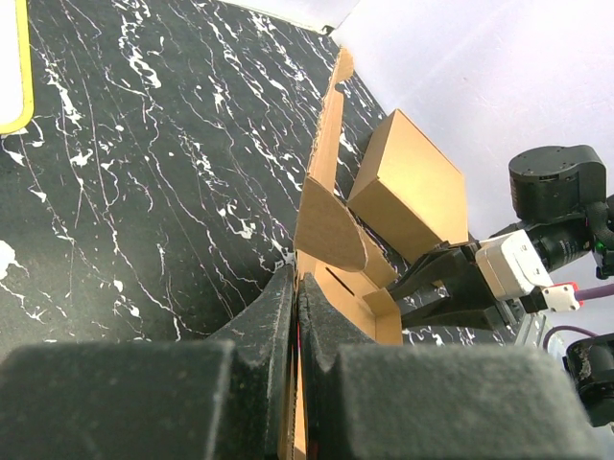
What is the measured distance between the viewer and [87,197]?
282 mm

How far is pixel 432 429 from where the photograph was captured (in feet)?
0.096

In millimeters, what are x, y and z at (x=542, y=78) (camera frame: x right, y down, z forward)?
(436, -278, 668)

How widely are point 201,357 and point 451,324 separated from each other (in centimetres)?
38.6

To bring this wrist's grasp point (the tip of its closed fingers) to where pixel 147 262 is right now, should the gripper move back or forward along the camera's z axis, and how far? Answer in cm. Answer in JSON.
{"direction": "forward", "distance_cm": 13.6}

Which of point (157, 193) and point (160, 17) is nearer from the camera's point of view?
point (157, 193)

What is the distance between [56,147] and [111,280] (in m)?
0.117

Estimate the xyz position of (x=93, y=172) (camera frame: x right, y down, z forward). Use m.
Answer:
(-0.164, -0.047, 0.296)

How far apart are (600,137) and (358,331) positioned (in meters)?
0.765

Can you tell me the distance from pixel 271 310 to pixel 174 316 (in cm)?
19.9

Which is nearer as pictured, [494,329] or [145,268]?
[145,268]

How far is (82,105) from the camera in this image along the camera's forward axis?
1.055 feet

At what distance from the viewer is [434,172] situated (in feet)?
1.995

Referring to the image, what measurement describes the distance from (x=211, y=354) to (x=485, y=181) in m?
0.825

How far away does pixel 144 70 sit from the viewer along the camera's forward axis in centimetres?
39.6

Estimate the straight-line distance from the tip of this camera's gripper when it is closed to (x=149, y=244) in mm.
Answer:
186

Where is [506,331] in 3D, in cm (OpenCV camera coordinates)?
(34.3, 16.4, 62.1)

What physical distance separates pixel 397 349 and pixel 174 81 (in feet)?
1.470

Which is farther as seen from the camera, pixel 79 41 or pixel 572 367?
pixel 572 367

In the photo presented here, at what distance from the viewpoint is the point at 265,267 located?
14.10 inches

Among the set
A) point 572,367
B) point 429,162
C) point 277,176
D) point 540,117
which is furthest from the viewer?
point 540,117

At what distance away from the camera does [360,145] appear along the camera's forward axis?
63.9cm

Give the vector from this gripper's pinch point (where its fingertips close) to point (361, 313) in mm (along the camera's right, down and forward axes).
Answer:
(65, 65, 239)

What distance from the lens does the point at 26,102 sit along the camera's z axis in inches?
9.85

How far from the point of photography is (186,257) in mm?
310

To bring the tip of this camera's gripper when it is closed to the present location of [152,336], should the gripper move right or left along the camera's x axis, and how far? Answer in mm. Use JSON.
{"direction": "left", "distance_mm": 100}

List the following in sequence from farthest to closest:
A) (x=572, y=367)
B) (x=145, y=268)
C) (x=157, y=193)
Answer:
1. (x=572, y=367)
2. (x=157, y=193)
3. (x=145, y=268)
